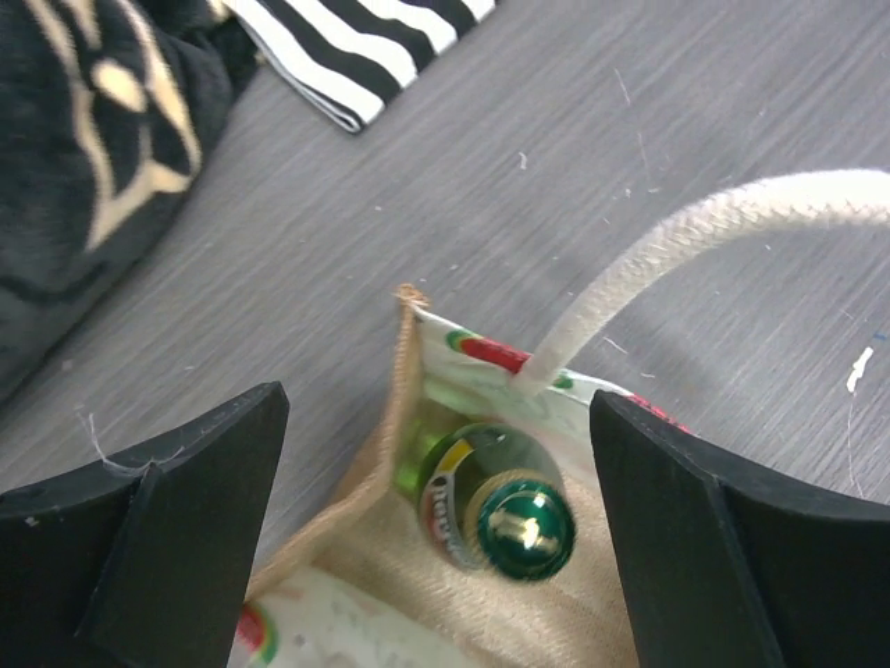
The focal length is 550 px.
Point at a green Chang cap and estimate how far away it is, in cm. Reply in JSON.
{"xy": [520, 518], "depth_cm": 13.2}
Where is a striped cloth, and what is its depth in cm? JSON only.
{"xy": [351, 54], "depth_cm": 36.4}
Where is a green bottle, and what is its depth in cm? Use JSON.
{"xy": [455, 490], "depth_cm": 18.8}
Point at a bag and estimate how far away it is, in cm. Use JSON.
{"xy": [566, 619], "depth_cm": 29.5}
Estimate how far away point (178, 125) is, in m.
0.306
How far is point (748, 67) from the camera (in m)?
0.380
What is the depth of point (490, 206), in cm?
35.6
